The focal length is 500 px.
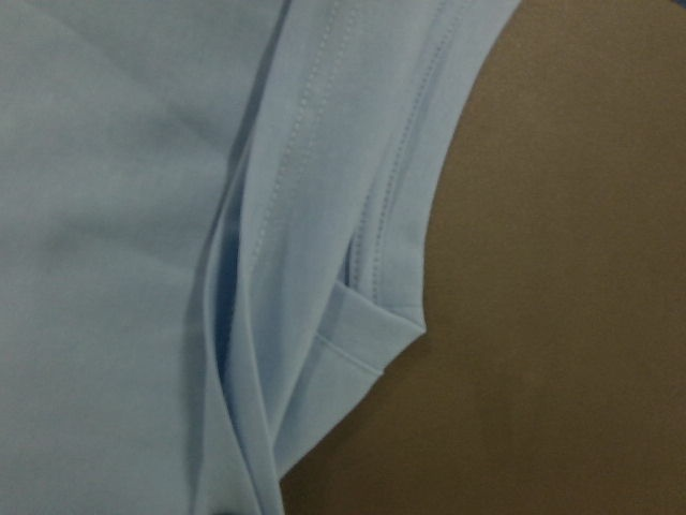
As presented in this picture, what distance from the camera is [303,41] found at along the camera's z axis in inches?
6.11

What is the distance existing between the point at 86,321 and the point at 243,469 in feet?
0.199

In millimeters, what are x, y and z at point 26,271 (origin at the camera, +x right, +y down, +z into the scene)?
(-88, 4, 136)

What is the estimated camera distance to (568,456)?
16.9 centimetres

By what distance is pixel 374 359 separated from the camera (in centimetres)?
15.4

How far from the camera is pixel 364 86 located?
6.19 inches

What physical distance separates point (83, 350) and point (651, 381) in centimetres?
18.9

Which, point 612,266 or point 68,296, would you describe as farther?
point 612,266

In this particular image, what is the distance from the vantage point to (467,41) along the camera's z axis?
16.9 cm

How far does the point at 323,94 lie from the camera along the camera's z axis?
0.155 m

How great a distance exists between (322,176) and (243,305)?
0.046m

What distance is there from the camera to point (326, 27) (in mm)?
157

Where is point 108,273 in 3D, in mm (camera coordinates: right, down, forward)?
(-67, 5, 141)

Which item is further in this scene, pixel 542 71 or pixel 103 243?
pixel 542 71

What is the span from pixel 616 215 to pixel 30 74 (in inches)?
7.66

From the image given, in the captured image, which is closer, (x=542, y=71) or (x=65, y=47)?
(x=65, y=47)

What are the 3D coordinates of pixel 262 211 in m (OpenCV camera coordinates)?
(-0.025, -0.013, 0.150)

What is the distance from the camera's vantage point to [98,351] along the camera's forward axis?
0.455ft

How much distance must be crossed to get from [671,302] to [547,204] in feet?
0.200

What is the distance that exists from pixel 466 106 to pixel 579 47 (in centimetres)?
5.1

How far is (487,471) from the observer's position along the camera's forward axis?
163mm
